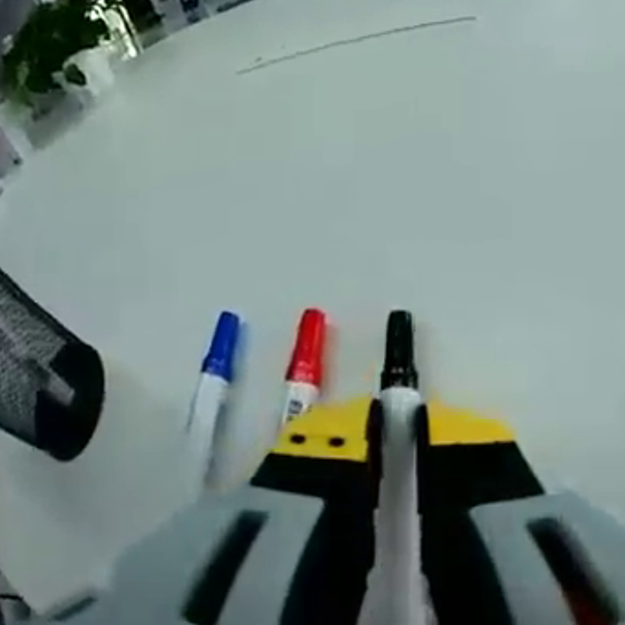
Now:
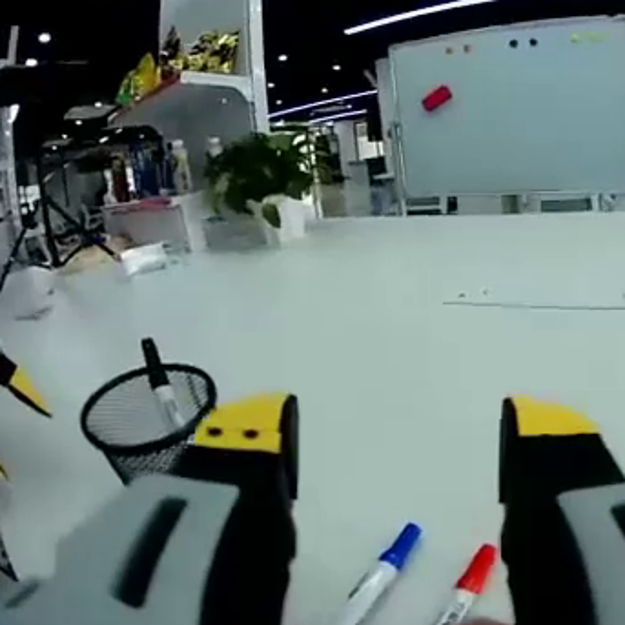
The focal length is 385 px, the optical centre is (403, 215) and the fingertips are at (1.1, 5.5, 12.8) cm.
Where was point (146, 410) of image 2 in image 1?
out of view
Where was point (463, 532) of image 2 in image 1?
[286, 307]
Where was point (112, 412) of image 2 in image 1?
out of view
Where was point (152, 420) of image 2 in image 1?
out of view
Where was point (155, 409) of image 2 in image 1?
out of view
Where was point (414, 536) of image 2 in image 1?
[233, 328]
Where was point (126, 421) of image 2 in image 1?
out of view
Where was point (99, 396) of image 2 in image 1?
out of view
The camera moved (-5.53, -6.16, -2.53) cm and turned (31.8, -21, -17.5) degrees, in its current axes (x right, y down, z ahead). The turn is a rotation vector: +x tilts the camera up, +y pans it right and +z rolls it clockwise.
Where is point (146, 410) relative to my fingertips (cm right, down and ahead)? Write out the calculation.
Same point in image 1: out of view, so can't triangulate
Depth by eye ≈ 17.6 cm
Right of the camera ≈ -16.0 cm
Down from the camera ≈ 12.2 cm
Offset = (right, down, depth) − fingertips = (-16.0, 12.2, 17.6) − (1.1, 5.5, 12.8) = (-17.1, 6.7, 4.8) cm
Between the fingers? no
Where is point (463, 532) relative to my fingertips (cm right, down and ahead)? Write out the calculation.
Same point in image 1: (286, 307)
Lens distortion: too large to triangulate
Depth by eye ≈ 16.1 cm
Right of the camera ≈ 3.4 cm
Down from the camera ≈ 18.1 cm
Offset = (right, down, depth) − fingertips = (3.4, 18.1, 16.1) − (1.1, 5.5, 12.8) = (2.3, 12.6, 3.3) cm
Between the fingers? no
